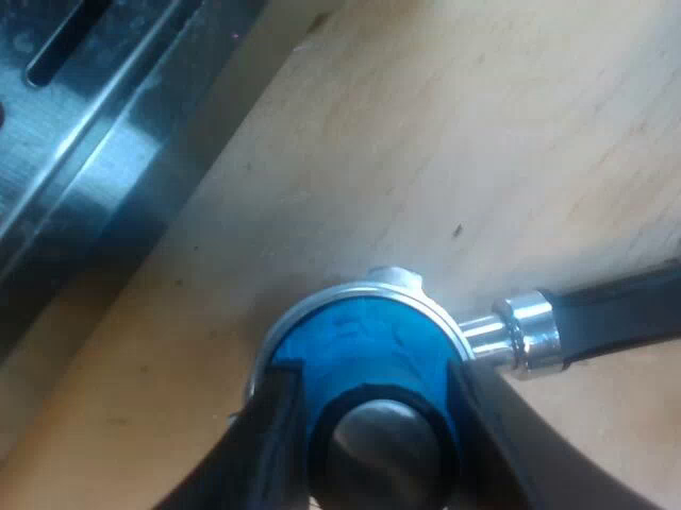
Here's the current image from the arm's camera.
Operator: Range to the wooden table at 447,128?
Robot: 0.211 meters
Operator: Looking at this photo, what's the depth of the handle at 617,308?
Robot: 0.196 meters
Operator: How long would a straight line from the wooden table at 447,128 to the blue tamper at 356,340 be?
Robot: 0.100 meters
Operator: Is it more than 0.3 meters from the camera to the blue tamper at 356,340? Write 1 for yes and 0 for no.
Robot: 0
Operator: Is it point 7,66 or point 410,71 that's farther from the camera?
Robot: Point 410,71
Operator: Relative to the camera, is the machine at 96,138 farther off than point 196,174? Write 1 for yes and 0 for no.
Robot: 0
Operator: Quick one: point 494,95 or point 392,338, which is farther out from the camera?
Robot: Point 494,95
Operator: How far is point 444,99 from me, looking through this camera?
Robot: 0.212 meters
